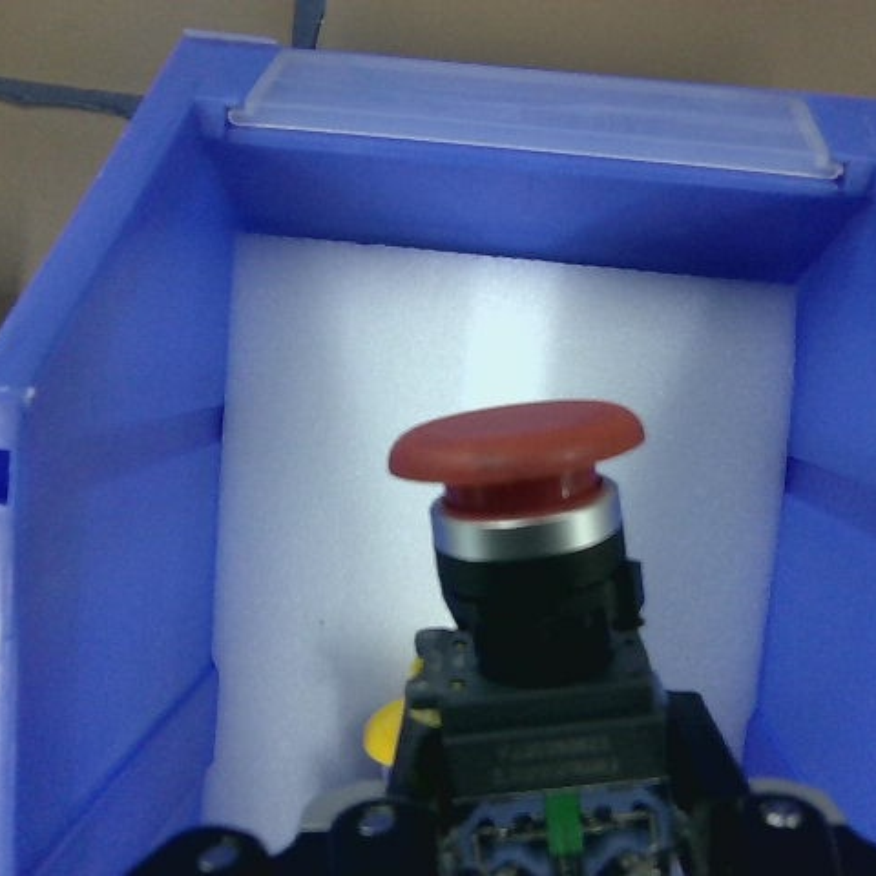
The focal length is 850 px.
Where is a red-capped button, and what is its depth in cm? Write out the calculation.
Location: (510, 460)
Endpoints: (391, 471), (626, 450)
Size in the image = √((626 − 391)² + (471 − 450)²) = 236 px
Real size ≈ 3.9 cm
Depth = focal length × real size ÷ size in the image = 850 × 3.9 ÷ 236 = 14.0 cm
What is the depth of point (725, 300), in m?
0.26
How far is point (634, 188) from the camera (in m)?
0.22
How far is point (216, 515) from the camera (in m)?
0.26
